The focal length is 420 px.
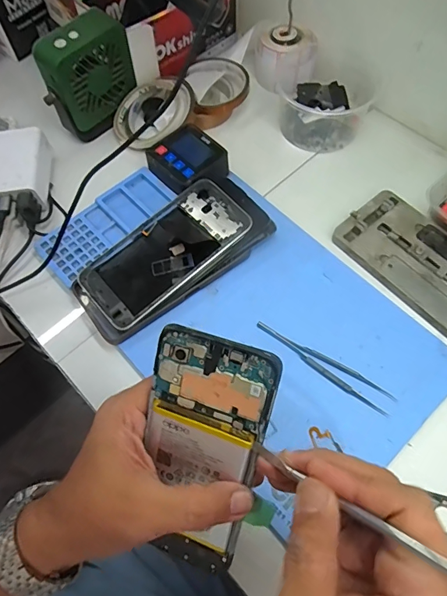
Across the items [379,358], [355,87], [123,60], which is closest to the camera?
[379,358]

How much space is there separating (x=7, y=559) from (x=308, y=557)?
185 mm

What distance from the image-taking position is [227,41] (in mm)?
577

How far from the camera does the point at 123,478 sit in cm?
23.4

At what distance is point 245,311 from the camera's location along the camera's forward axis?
1.332ft

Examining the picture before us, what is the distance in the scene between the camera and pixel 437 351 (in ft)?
1.243

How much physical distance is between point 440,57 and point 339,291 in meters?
0.269

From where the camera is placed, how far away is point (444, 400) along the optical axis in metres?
0.371

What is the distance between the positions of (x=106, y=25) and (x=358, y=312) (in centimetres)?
39.4

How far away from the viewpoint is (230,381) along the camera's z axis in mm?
235

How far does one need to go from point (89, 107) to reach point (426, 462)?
49.9 centimetres

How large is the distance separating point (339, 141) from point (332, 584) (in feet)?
1.512

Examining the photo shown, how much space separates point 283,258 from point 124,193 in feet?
0.619

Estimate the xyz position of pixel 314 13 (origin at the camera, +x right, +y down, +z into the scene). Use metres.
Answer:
(0.108, -0.339, 0.499)

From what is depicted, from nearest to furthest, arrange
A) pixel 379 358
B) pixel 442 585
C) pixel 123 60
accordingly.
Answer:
pixel 442 585 → pixel 379 358 → pixel 123 60

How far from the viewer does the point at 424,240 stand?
0.426 meters

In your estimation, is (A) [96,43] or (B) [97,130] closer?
(A) [96,43]

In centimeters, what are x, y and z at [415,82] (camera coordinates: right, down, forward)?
(21.7, -24.3, 47.4)

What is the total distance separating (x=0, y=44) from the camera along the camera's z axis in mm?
579

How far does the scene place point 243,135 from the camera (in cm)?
51.6

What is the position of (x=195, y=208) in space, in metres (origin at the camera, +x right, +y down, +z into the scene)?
(-0.027, -0.089, 0.417)

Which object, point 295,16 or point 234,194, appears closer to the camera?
point 234,194
